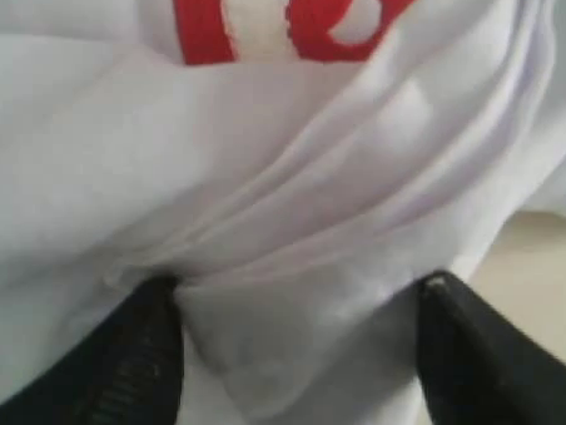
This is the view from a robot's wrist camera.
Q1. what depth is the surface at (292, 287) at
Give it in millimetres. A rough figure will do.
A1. 122 mm

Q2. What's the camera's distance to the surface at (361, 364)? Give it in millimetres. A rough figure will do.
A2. 132 mm

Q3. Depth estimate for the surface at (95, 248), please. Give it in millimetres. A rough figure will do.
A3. 119 mm

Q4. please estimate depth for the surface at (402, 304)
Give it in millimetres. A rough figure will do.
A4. 128 mm

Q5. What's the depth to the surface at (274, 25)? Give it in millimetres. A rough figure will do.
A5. 136 mm

